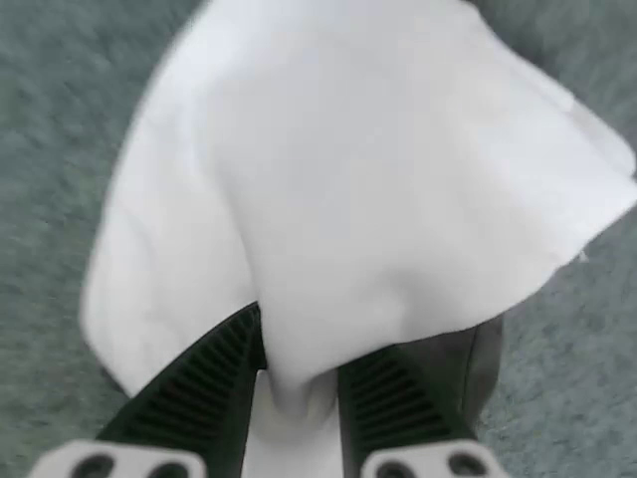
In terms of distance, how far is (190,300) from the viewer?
171mm

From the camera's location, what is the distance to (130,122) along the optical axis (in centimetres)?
19.8

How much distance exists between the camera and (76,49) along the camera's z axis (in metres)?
0.19

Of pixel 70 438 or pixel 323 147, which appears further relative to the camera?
pixel 70 438

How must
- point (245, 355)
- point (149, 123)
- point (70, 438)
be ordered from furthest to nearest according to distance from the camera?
point (70, 438) > point (149, 123) > point (245, 355)

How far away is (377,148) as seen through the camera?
0.16m

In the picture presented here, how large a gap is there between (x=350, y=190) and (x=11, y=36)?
0.531 ft

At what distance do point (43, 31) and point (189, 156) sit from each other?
0.09 m

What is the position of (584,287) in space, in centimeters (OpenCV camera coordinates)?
(13.4, 2.5, 23.4)

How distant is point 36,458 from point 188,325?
0.11m

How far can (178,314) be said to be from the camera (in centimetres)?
17.3

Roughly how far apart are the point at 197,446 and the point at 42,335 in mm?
158

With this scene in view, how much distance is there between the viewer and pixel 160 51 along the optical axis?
7.81 inches

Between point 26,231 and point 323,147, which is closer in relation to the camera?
point 323,147

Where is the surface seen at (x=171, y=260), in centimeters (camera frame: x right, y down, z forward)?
(-6.0, 0.8, 17.3)

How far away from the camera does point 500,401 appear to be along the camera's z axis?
0.23 meters

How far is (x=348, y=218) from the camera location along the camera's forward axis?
6.14 inches

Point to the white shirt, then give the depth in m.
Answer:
(378, 199), 0.158 m
